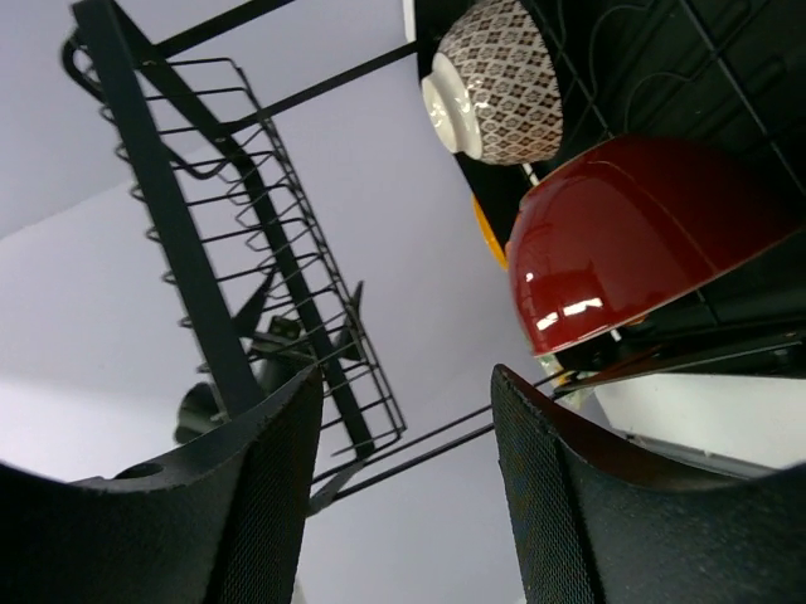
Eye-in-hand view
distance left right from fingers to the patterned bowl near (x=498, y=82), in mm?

52 millimeters to the right

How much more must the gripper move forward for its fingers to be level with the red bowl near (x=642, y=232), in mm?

47 millimeters

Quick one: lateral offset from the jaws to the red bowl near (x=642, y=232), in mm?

80 millimeters to the right

